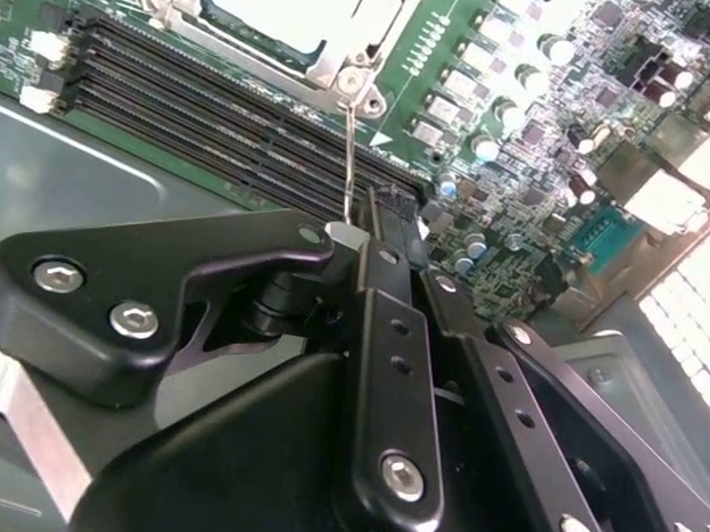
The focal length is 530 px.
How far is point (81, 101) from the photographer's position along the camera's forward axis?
7.43 inches

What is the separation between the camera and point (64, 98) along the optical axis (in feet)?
0.590

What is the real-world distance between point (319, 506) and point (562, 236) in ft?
0.619

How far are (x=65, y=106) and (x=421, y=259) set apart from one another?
141 mm

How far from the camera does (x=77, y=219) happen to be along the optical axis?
211 mm

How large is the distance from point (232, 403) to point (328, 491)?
0.70 inches

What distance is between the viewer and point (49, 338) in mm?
68

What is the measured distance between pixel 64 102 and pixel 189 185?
53mm

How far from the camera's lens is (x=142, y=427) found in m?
0.072

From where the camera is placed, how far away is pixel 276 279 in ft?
0.353

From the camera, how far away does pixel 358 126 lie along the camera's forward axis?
0.198 metres

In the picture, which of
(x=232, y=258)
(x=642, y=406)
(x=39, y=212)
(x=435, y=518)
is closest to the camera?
(x=435, y=518)

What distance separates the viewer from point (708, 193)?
0.181 m

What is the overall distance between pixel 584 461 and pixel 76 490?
87 millimetres

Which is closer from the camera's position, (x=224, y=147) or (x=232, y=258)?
(x=232, y=258)

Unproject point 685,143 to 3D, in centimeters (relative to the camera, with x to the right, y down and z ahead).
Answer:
(11.4, -4.2, 18.0)

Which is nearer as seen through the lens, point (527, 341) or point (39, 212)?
point (527, 341)

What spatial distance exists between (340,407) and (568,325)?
16.6 centimetres

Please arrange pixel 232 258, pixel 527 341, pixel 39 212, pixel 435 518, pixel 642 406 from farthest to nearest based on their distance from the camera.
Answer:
pixel 39 212 → pixel 642 406 → pixel 527 341 → pixel 232 258 → pixel 435 518

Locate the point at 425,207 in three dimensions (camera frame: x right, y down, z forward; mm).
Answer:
(26, -22, 196)

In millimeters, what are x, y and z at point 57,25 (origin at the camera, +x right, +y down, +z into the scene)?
(-95, -76, 161)

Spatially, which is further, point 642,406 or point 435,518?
point 642,406

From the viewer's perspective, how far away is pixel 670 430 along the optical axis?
0.157 metres
